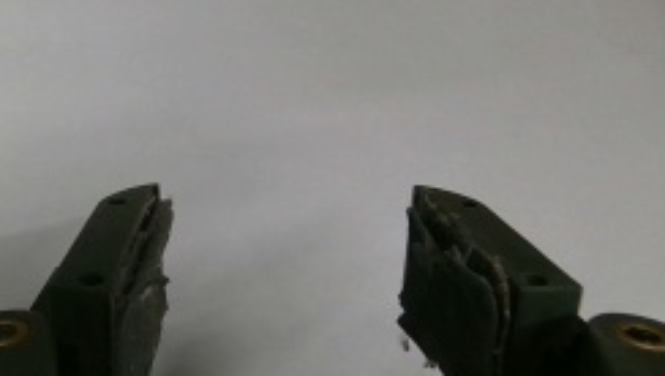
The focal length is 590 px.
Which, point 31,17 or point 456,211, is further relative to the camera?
point 31,17

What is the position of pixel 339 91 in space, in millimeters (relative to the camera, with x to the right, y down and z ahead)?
(1, -30, 189)

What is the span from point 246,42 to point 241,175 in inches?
1.91

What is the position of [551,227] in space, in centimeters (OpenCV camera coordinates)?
(6.9, 1.3, 20.3)

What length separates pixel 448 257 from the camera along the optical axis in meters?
0.089

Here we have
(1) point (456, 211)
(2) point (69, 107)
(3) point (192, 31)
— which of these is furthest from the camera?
(3) point (192, 31)

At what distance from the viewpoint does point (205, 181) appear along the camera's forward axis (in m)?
0.151

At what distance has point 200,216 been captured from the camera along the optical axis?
0.145 m

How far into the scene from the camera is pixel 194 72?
6.58 inches

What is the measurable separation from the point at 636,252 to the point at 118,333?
19.3 cm

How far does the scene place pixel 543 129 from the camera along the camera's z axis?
226mm

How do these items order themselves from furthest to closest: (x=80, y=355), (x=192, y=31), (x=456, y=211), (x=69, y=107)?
(x=192, y=31) > (x=69, y=107) > (x=456, y=211) > (x=80, y=355)

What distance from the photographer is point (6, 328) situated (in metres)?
0.064

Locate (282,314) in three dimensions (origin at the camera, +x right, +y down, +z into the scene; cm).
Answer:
(-1.3, 3.1, 14.3)

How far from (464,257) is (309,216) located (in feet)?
0.258

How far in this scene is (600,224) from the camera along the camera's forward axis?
0.214 m

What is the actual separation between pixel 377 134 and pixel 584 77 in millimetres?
113

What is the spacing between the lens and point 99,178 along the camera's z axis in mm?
138

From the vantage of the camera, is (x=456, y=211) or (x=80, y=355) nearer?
(x=80, y=355)

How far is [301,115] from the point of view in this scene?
0.580 ft

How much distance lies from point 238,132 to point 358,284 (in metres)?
0.053

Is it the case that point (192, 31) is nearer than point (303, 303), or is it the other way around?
point (303, 303)

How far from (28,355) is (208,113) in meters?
0.110
